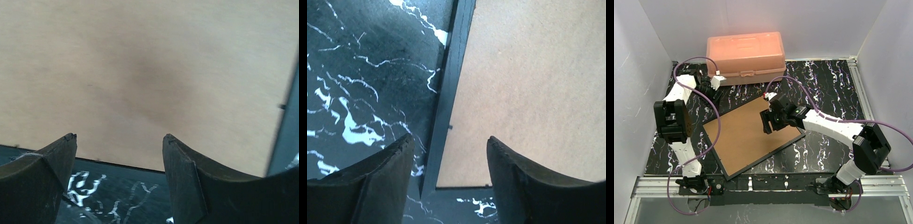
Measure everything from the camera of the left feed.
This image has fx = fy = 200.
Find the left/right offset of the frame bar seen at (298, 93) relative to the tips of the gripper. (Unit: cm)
right 17.4 cm
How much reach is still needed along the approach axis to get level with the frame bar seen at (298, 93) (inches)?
about 2.2 in
